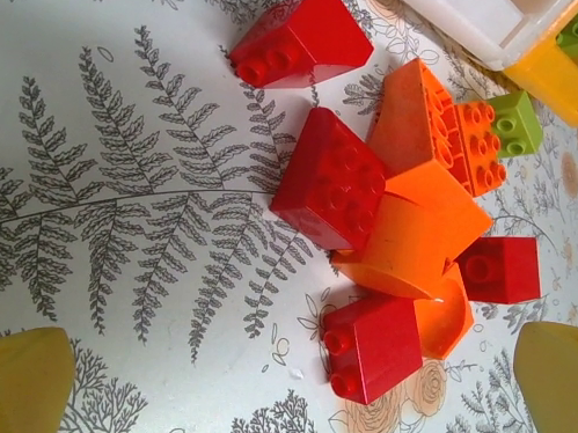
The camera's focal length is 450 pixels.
The approach depth from the fingertips to the single red brick is about seven centimetres.
To face the single red brick head-on, the hand should translate zero centimetres right and five centimetres up.
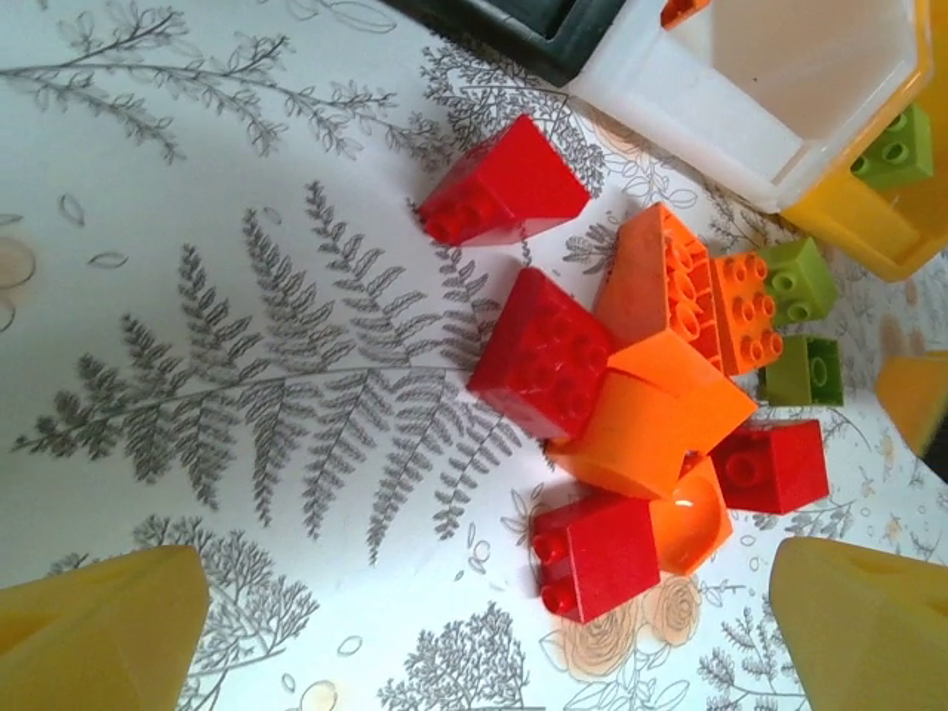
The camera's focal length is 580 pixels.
The approach depth from the fingertips to the red brick near (599, 553) is about six centimetres.
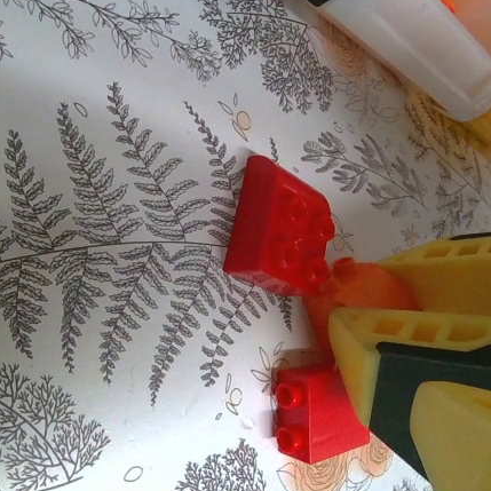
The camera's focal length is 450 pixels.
The approach depth from the fingertips to the smaller red brick near (316, 414) is about five centimetres.
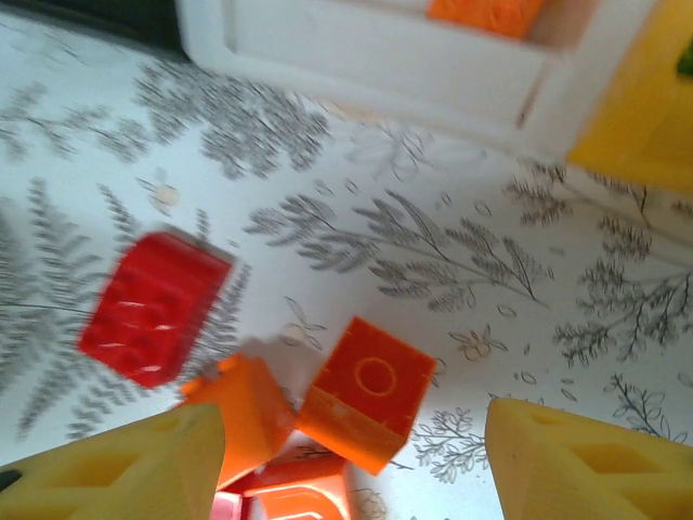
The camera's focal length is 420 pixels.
The approach depth from the fingertips to the orange brick is about three centimetres.
